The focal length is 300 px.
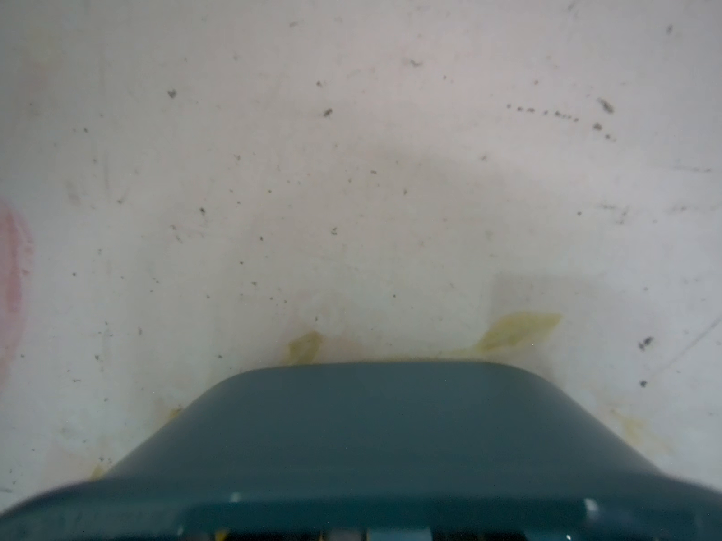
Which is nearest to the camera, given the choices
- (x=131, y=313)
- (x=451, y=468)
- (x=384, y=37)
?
(x=451, y=468)

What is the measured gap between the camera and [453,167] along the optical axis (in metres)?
0.096

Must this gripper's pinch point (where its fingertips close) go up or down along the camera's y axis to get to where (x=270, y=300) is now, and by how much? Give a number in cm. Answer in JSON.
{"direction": "up", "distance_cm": 3.9}

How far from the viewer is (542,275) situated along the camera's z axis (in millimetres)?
99

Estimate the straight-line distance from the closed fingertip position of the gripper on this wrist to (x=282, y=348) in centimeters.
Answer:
4.2

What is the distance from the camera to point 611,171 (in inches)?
3.61

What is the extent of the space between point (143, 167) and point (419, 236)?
3.75 inches

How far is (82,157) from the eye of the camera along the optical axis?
0.349 ft

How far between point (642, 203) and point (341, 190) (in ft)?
0.316

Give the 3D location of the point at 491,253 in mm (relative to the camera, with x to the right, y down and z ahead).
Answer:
(43, -5, 99)

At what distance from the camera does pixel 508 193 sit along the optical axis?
3.76 inches

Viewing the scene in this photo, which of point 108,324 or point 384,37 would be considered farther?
point 108,324

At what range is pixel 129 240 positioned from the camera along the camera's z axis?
110 millimetres

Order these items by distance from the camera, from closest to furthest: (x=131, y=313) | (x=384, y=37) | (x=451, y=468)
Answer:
(x=451, y=468) → (x=384, y=37) → (x=131, y=313)

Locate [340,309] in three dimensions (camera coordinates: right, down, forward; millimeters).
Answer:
(-7, 12, 106)

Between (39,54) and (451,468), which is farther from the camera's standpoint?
(39,54)

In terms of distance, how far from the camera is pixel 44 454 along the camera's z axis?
127mm

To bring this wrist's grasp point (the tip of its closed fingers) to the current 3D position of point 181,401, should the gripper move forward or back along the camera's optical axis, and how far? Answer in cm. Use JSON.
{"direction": "forward", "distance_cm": 2.1}

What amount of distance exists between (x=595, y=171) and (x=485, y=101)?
0.133ft

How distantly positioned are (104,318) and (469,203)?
13.5 cm

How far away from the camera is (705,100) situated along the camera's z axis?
0.086m

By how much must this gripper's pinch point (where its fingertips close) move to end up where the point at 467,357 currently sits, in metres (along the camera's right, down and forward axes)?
(0.033, -0.020, 0.009)

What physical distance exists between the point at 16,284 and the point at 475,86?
173mm

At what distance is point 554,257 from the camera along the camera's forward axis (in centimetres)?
9.7

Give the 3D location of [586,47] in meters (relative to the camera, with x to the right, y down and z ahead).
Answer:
(0.068, -0.063, 0.087)

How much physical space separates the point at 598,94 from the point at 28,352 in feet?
0.706
